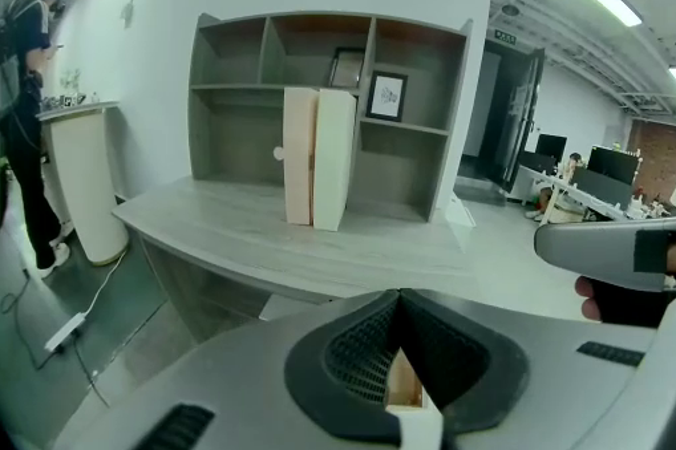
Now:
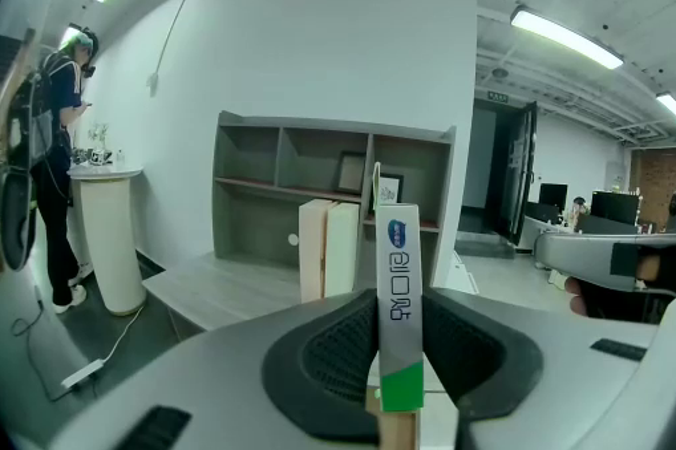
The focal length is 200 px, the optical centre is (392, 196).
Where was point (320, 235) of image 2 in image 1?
[309, 126]
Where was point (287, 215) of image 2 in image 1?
[272, 124]
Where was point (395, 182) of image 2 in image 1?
[397, 82]
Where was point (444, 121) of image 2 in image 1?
[459, 18]
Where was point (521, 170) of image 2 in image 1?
[521, 118]
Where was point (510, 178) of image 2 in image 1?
[509, 125]
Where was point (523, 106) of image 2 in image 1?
[531, 52]
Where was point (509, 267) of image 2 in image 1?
[499, 213]
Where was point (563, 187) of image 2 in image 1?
[562, 140]
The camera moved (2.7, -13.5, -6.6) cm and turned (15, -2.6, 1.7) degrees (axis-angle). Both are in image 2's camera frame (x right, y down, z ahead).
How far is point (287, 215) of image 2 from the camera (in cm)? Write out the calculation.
Same point in image 1: (272, 124)
Lens distortion: too large to triangulate
Depth ≈ 71.3 cm
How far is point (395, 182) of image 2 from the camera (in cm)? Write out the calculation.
Same point in image 1: (397, 82)
Lens distortion: too large to triangulate
Depth ≈ 68.0 cm
